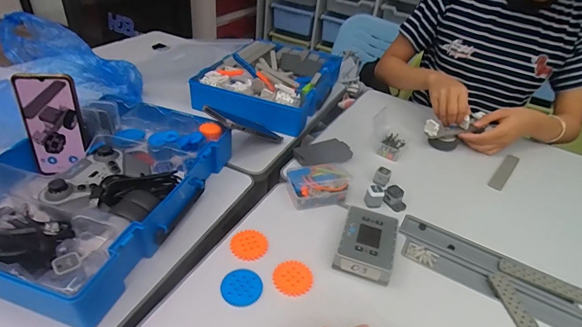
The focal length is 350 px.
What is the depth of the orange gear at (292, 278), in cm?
45.6
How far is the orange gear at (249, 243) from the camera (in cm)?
49.3
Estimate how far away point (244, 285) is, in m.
0.437
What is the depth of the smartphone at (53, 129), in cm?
52.7
